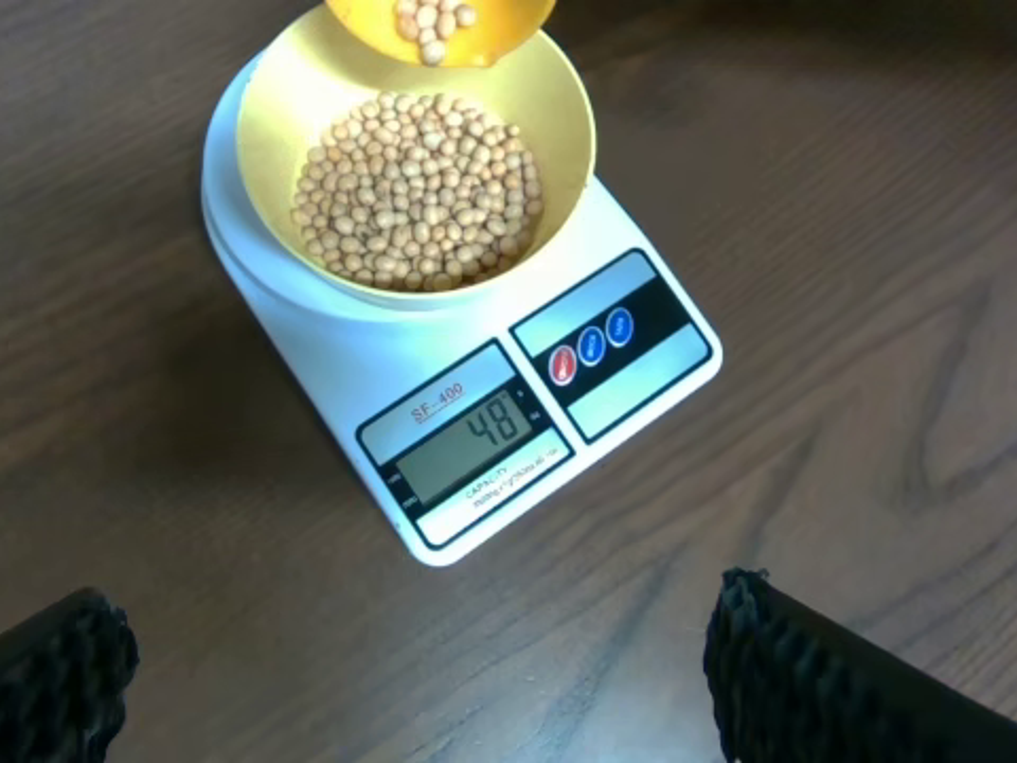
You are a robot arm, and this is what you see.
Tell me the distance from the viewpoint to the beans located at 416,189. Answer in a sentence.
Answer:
Its depth is about 0.259 meters.
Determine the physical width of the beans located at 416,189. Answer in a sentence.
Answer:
I'd put it at 0.094 meters.
